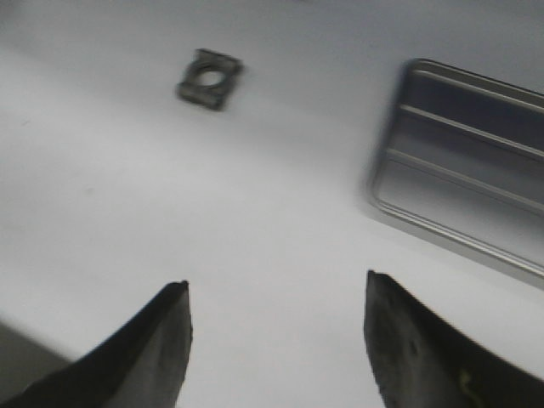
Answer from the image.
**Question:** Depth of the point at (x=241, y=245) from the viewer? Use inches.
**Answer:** 11.9

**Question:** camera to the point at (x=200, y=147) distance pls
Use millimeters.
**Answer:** 337

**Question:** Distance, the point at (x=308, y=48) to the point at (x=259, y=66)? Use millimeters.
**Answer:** 48

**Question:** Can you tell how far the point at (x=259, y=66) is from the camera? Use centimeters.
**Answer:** 36.8

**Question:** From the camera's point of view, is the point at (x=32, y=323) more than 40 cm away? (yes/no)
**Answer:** No

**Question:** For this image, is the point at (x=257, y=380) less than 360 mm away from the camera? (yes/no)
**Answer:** Yes

